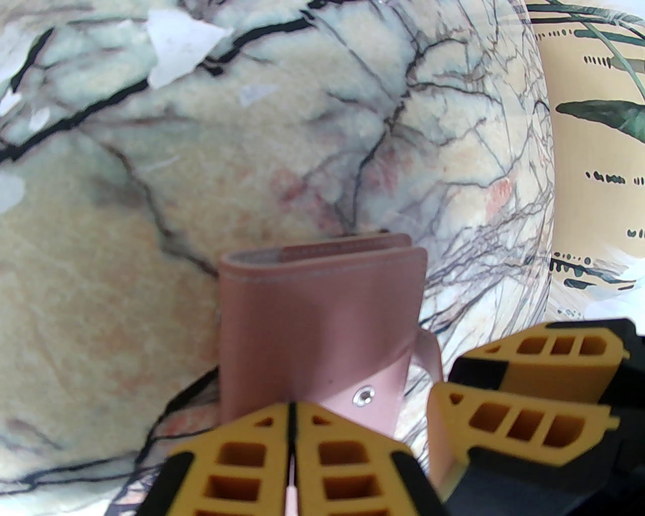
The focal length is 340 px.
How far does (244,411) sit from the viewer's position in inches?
3.20

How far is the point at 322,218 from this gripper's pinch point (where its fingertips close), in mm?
57

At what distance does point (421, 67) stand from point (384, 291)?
100 millimetres

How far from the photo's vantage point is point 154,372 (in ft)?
0.253

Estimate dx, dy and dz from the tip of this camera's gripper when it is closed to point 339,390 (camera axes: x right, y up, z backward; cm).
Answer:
(2.0, 0.1, -0.6)

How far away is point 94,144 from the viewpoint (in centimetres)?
6.0

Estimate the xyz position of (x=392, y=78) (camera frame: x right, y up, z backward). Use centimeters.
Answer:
(3.8, 6.5, -11.3)

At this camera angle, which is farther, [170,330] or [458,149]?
[458,149]

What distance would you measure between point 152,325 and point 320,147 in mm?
68

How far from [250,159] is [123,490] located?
0.358 ft

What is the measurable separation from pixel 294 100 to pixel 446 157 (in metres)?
0.091

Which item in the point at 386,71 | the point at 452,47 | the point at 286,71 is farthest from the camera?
the point at 452,47

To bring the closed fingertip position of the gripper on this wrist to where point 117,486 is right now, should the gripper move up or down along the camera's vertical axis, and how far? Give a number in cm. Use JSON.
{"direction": "down", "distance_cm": 2.9}

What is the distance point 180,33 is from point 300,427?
10.0 cm

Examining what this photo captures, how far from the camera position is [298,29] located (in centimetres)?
8.5

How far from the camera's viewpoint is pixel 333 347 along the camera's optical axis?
0.300 ft

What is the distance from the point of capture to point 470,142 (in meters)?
0.160

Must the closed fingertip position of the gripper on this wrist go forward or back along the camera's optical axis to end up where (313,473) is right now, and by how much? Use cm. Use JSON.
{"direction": "back", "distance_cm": 3.7}

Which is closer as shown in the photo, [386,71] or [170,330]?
[170,330]

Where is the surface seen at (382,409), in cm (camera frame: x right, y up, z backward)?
(3.4, -6.2, -11.4)

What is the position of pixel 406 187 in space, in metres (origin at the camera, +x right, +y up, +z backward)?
(0.045, 0.024, -0.127)

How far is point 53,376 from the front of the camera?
6.0 cm

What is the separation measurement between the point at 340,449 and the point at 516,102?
29.1 centimetres

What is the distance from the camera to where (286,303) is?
0.259ft

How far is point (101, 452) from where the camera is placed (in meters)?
0.068

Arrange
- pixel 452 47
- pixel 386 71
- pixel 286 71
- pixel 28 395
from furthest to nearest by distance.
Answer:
pixel 452 47 > pixel 386 71 > pixel 286 71 > pixel 28 395

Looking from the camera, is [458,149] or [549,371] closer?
[549,371]
